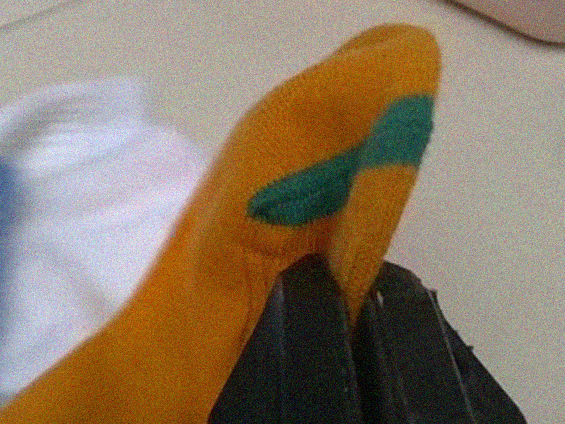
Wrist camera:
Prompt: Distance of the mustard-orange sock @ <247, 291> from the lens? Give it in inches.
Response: 4.1 inches

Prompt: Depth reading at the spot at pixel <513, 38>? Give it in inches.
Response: 11.0 inches

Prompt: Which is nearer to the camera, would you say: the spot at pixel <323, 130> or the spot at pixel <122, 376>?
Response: The spot at pixel <323, 130>

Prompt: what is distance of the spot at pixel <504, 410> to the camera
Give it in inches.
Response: 2.5 inches

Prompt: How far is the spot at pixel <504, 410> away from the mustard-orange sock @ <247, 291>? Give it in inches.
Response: 2.0 inches

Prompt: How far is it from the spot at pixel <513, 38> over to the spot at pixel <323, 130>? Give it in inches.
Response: 8.5 inches

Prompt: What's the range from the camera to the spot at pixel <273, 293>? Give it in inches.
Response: 3.0 inches

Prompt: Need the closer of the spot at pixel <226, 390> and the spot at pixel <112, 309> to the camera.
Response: The spot at pixel <226, 390>

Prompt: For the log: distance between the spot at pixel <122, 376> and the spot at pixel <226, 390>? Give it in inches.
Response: 2.4 inches

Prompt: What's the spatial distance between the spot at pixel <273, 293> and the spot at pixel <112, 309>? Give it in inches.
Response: 3.3 inches

